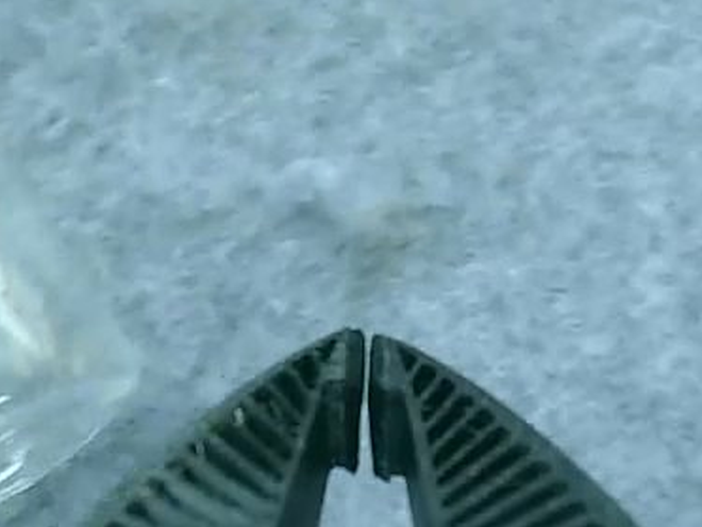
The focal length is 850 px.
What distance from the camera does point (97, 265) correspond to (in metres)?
0.165

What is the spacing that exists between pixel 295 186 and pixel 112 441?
5.5cm

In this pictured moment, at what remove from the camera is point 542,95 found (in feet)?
0.522

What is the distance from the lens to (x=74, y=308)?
164mm

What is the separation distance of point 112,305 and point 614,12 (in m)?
0.111

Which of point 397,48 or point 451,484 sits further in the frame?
point 397,48

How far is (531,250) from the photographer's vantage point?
0.504ft

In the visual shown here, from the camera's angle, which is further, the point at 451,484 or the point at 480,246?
the point at 480,246

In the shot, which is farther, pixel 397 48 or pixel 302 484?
pixel 397 48

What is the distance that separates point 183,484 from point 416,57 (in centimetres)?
9.8

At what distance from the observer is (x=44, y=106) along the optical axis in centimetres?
17.3

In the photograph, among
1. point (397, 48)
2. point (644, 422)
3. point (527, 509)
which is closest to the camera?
point (527, 509)

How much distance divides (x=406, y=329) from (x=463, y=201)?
0.026 meters

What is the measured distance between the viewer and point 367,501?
0.149 m

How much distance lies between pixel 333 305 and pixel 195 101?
0.162 feet

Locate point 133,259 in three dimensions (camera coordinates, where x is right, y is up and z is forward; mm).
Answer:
(-41, 1, 164)

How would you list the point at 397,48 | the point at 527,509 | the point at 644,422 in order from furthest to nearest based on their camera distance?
1. the point at 397,48
2. the point at 644,422
3. the point at 527,509

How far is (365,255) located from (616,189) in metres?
0.048

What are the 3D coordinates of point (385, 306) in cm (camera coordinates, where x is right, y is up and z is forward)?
(0.6, -0.8, 15.5)

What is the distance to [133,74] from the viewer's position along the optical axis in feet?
0.564

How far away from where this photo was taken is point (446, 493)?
9.7 centimetres

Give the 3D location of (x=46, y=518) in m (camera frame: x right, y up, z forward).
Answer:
(-0.052, -0.044, 0.157)

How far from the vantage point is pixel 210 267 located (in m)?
0.161
